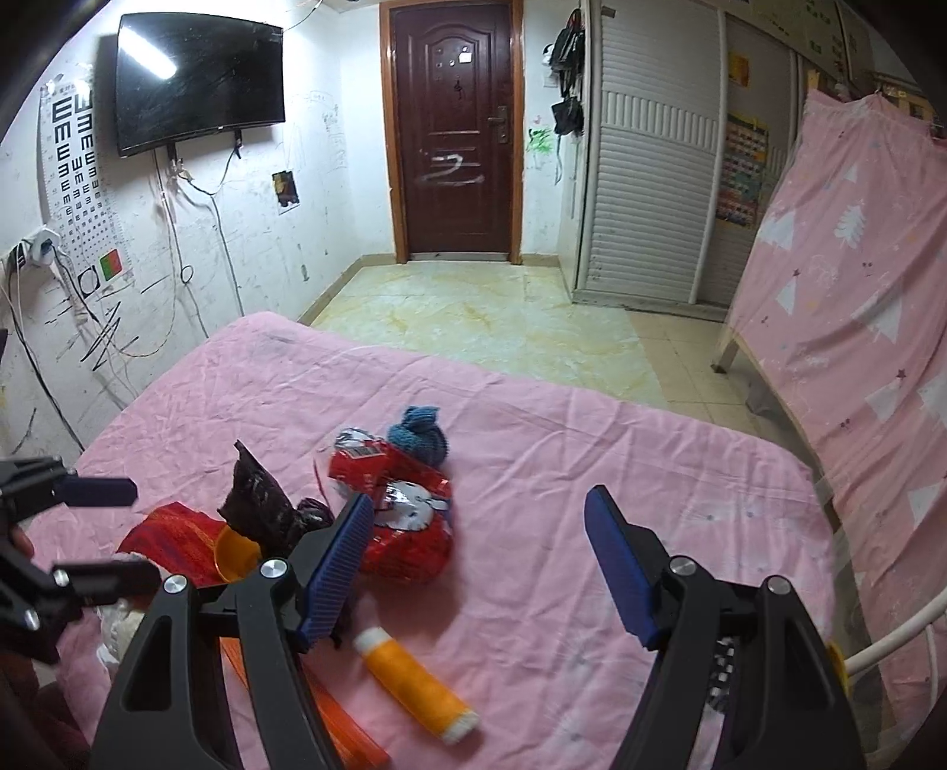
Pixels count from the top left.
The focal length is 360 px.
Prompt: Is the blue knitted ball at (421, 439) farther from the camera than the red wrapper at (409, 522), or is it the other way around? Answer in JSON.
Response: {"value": "blue knitted ball"}

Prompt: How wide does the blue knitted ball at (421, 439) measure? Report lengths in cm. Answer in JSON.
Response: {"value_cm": 3.0}

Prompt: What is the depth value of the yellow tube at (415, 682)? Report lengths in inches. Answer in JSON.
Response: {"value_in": 4.2}

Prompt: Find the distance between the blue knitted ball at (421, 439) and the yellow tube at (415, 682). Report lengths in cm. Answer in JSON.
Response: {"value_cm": 11.9}

